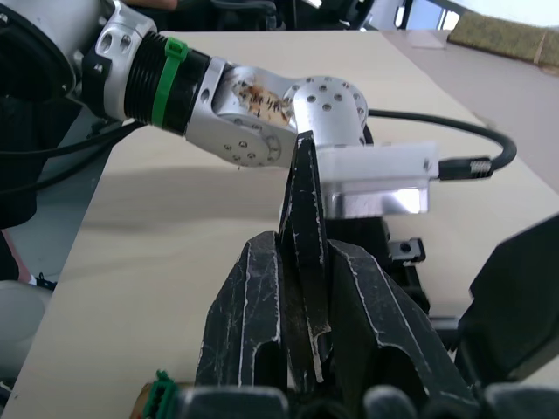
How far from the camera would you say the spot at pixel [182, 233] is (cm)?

24.2cm.

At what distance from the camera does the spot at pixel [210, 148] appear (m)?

0.229m.

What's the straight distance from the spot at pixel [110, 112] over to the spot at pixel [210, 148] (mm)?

65mm.

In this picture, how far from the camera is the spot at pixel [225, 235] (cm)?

24.2cm.

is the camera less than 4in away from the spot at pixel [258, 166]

No.

